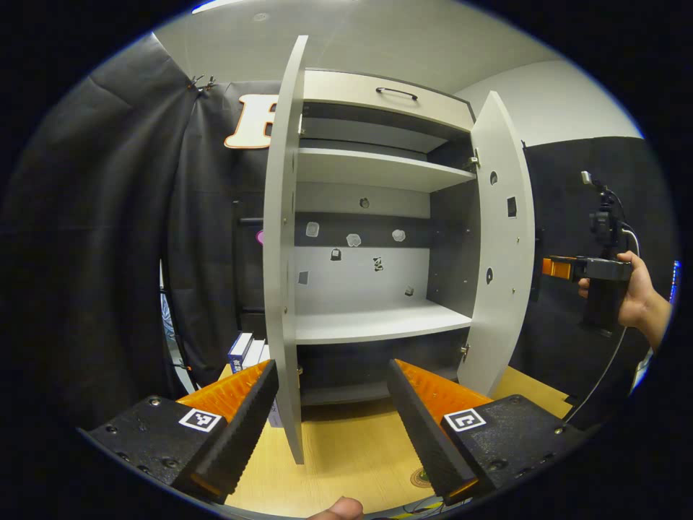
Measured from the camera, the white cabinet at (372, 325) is 53.0 cm away.
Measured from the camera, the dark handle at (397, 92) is 43.7 cm away.
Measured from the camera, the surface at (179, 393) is 56.4 cm away.
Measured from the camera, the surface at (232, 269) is 71.0 cm away.
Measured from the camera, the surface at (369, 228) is 73.0 cm away.
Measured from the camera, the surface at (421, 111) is 45.3 cm away.
